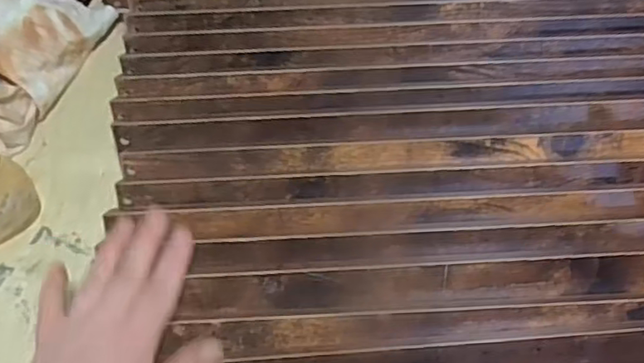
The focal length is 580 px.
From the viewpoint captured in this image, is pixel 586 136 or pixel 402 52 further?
pixel 402 52

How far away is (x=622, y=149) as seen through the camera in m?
0.438

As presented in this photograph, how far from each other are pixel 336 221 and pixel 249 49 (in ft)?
0.570

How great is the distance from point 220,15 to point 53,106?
6.78 inches

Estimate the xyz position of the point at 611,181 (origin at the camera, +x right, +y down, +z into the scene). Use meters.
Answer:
(0.227, 0.000, 0.429)

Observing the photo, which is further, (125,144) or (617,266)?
(125,144)

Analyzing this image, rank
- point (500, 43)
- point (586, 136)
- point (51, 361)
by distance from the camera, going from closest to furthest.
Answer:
point (51, 361) → point (586, 136) → point (500, 43)

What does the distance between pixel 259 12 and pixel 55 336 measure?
0.992ft

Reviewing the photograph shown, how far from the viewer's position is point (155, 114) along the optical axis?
49.8 centimetres

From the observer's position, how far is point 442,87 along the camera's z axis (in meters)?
0.470

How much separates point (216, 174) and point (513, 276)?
241mm

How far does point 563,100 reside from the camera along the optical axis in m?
0.455

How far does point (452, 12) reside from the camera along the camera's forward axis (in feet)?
1.649

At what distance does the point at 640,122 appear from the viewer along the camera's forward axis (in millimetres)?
447

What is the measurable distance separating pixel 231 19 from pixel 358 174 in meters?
0.186

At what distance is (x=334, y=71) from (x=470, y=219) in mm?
169

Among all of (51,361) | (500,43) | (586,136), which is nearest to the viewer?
(51,361)

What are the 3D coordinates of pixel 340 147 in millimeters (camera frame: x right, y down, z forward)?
(16, -27, 465)

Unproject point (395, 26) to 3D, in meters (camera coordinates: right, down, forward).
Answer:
(0.065, -0.133, 0.504)

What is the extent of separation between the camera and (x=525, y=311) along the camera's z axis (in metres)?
0.399

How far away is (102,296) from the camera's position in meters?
0.386

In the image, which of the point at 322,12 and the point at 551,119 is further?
the point at 322,12

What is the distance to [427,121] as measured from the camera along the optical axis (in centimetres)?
46.2
